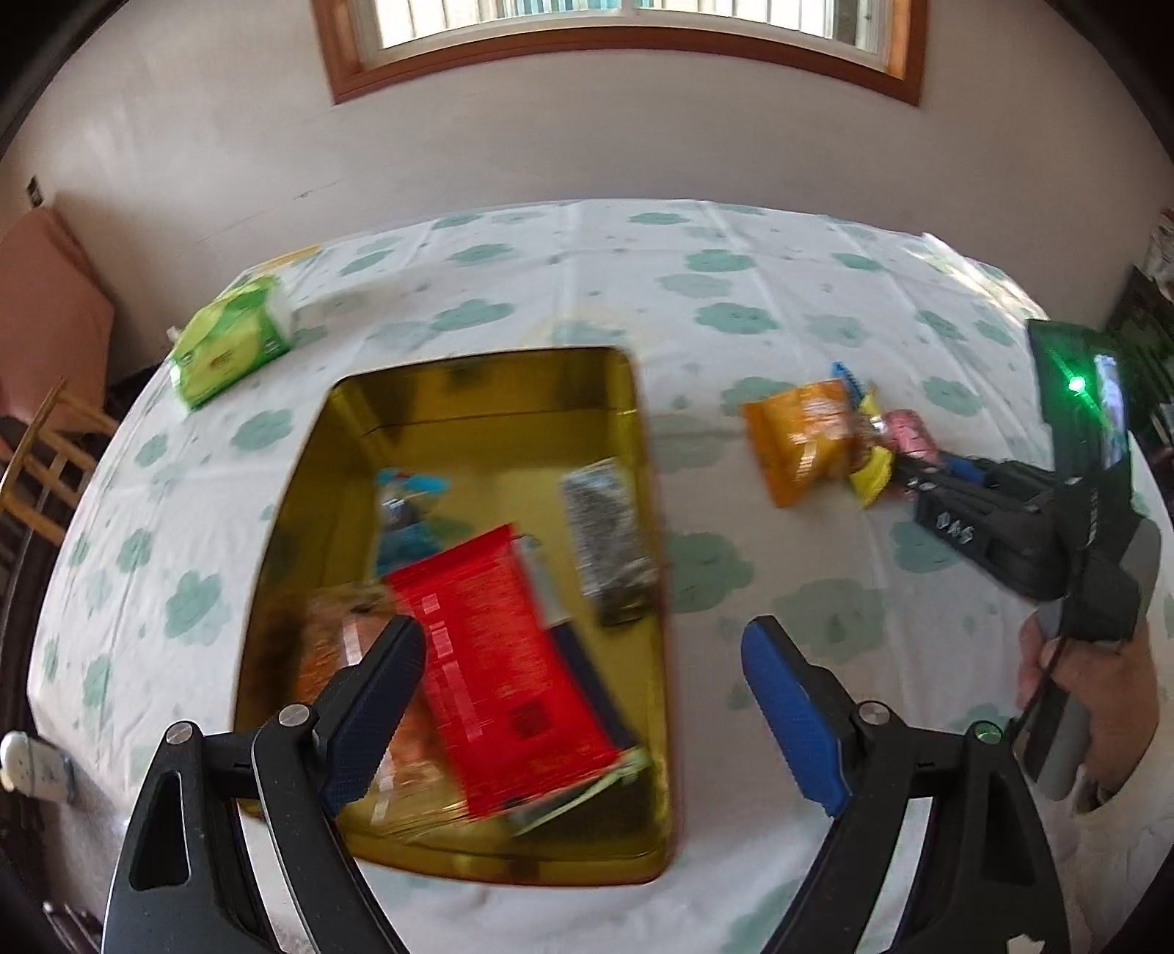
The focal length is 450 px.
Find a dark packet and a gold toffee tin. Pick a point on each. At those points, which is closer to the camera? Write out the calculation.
Dark packet: at (609, 536), depth: about 17.9 cm
Gold toffee tin: at (469, 367), depth: about 23.3 cm
Compare the depths: 17.9 < 23.3
Closer to the camera: dark packet
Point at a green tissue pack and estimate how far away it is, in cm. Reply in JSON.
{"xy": [227, 345], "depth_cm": 30.3}
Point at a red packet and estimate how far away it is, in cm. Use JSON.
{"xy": [499, 660], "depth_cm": 16.0}
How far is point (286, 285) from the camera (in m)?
0.438
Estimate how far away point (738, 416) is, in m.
0.260
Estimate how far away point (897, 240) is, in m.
0.430
